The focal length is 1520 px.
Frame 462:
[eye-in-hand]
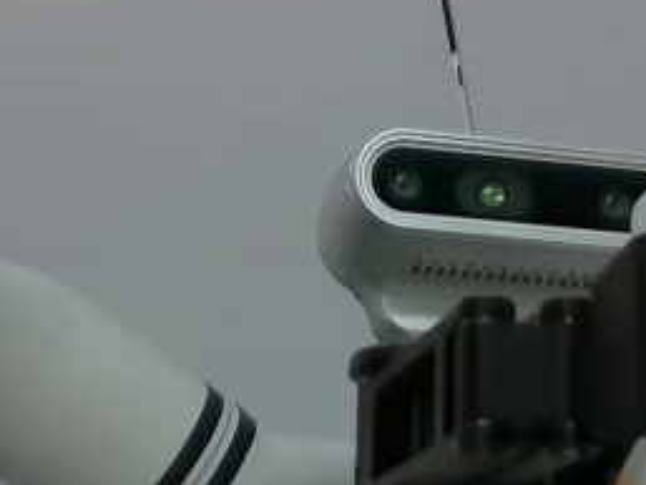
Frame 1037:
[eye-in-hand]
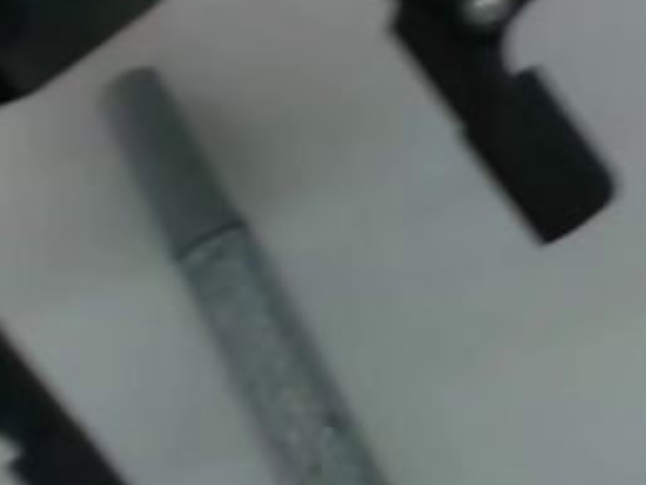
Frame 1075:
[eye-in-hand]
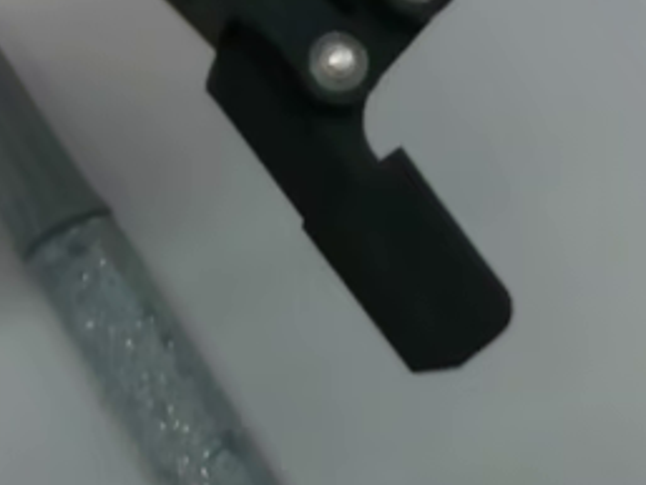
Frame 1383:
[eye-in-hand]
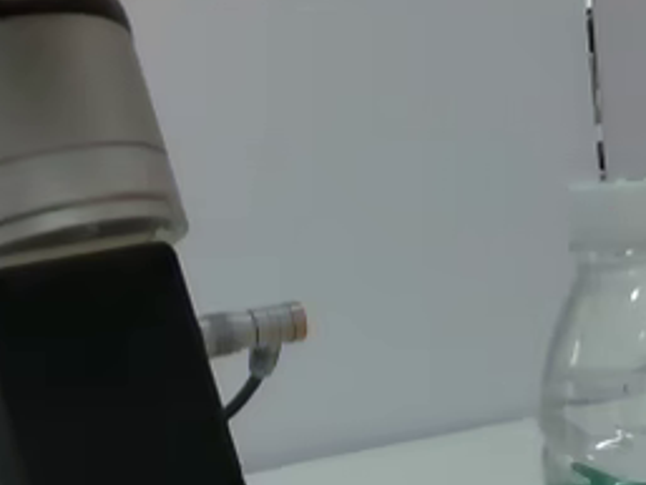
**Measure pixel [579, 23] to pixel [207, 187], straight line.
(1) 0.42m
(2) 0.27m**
(2) 0.27m

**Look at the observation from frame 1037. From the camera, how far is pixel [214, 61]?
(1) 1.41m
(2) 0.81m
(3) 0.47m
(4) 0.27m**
(4) 0.27m

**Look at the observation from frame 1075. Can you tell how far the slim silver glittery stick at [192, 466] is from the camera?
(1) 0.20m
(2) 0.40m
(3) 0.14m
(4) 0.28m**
(1) 0.20m

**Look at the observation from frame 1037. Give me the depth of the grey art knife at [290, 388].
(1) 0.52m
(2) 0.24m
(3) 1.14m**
(2) 0.24m

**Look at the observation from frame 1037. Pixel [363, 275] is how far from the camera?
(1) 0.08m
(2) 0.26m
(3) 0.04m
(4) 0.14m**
(2) 0.26m

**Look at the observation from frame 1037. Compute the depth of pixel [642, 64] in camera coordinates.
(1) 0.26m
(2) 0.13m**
(1) 0.26m

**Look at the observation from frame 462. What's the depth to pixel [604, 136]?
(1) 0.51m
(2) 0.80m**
(2) 0.80m

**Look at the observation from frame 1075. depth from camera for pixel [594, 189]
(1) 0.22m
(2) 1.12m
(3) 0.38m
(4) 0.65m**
(1) 0.22m

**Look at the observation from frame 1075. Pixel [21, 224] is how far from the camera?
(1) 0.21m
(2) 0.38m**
(1) 0.21m

